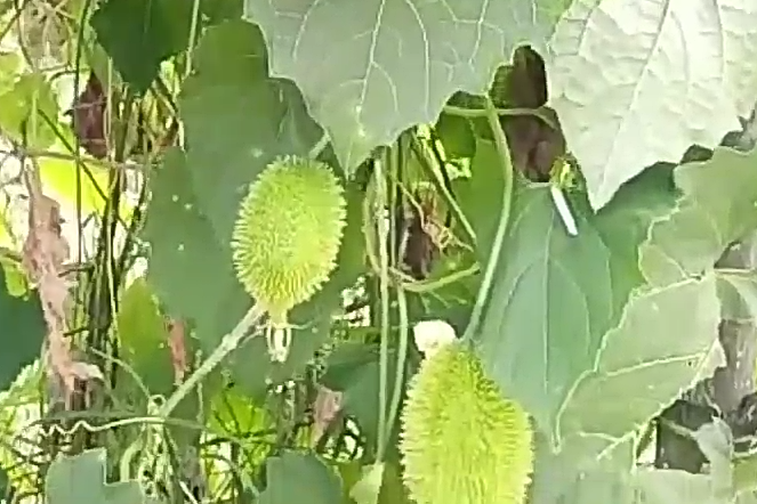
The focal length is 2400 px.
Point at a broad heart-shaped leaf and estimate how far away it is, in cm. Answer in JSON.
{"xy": [217, 188], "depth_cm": 79.9}
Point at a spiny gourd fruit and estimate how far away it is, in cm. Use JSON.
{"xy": [288, 237], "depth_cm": 72.6}
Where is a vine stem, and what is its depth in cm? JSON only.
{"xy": [501, 225], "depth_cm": 77.4}
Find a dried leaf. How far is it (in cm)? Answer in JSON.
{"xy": [51, 281], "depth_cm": 94.7}
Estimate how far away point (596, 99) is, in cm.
70.2
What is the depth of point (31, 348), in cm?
98.8
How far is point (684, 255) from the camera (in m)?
0.769
